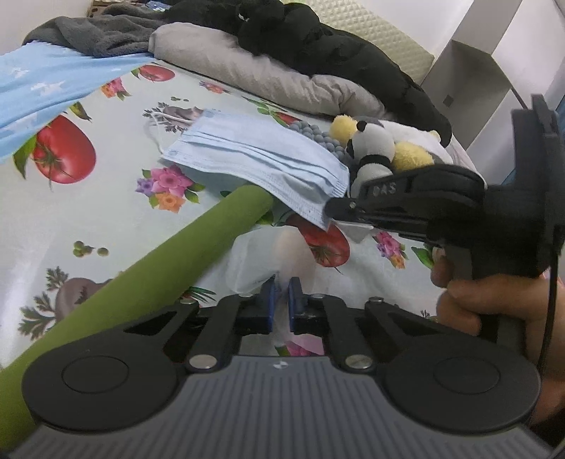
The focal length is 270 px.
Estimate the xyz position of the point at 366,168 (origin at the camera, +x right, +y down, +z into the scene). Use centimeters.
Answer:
(9.1, -5.7, 27.0)

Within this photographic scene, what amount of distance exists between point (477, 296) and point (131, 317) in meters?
0.180

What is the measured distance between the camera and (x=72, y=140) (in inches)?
6.51

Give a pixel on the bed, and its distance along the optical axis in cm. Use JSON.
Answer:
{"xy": [105, 219], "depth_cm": 15.8}

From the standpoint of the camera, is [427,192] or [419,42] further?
[419,42]

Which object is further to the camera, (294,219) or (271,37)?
(271,37)

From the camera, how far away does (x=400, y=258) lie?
28.9 centimetres

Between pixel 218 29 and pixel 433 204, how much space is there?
671 mm

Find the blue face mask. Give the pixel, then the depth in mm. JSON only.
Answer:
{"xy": [261, 155], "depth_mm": 236}

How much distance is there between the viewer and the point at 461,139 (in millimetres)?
1633

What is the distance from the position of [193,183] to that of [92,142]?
107 millimetres

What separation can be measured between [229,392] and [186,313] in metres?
0.043

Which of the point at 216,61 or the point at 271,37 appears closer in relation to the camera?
the point at 216,61

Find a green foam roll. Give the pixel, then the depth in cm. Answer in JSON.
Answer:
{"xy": [141, 272], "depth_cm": 12.3}

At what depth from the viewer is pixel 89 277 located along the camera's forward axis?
0.127 metres

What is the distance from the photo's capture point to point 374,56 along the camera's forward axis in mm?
478

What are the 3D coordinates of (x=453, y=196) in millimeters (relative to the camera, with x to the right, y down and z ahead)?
(84, -13, 110)

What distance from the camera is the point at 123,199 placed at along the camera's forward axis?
0.176 m

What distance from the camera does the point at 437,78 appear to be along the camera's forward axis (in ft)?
5.209

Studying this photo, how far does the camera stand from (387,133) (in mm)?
280
